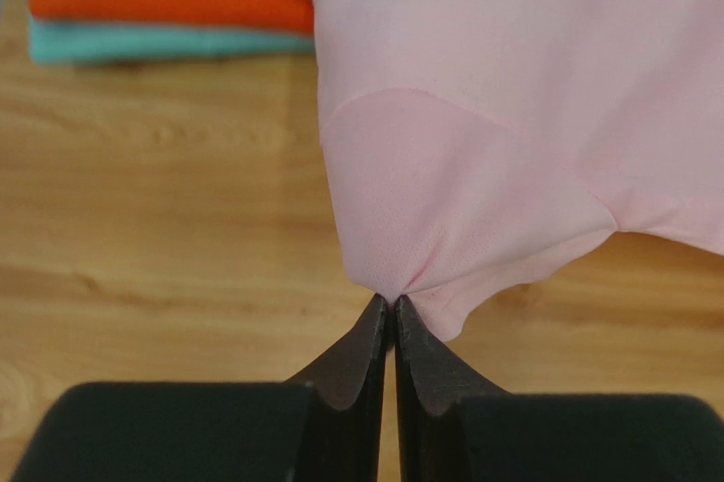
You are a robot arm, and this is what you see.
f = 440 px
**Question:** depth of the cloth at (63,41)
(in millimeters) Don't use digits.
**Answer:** Three hundred three millimetres.

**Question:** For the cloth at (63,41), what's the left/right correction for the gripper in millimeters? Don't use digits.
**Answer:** Left by two hundred twenty-nine millimetres.

